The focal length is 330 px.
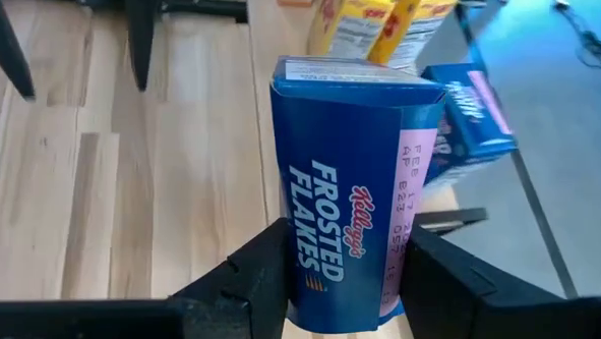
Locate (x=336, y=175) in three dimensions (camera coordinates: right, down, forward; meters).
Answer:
(0.008, 0.001, 0.076)

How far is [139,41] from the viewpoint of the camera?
0.604 ft

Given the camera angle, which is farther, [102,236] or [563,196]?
[563,196]

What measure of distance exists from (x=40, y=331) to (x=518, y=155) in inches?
85.25

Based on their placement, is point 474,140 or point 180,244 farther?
point 180,244

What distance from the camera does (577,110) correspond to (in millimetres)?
2071

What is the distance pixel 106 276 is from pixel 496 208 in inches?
68.55

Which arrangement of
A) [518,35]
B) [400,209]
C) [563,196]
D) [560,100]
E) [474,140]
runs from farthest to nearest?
1. [518,35]
2. [560,100]
3. [563,196]
4. [474,140]
5. [400,209]

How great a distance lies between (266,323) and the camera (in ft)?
0.239

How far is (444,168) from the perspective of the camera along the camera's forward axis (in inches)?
9.16

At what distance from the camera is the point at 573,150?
191.6 cm

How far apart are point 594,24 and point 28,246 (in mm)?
3644

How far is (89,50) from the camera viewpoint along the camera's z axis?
0.479 meters

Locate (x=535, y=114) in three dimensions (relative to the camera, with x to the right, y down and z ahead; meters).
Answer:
(1.450, -0.339, 1.966)

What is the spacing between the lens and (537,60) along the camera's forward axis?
2.187 meters

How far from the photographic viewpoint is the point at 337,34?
28.0 centimetres

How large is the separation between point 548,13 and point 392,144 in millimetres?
3271

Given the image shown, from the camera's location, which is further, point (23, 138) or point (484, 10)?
point (484, 10)

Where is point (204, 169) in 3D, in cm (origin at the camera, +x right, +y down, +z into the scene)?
(-12.7, 0.0, 44.7)

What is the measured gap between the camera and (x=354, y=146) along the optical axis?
0.243 ft

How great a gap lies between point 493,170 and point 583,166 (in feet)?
2.193

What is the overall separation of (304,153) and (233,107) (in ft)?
1.443

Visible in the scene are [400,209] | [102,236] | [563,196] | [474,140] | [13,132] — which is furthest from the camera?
[563,196]
